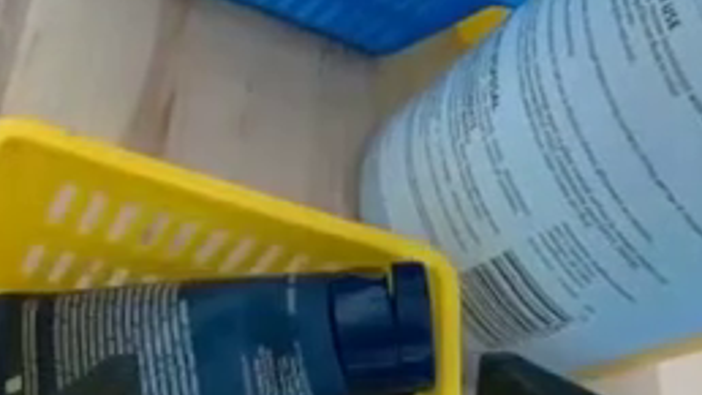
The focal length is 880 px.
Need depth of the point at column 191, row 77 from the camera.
I'd say 263 mm.
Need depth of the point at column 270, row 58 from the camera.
I'd say 283 mm.
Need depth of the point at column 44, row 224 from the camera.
I'd say 185 mm.
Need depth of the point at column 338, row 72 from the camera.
I'd say 296 mm.
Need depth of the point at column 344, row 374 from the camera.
I'd say 184 mm.
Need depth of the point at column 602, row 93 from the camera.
I'd say 199 mm.
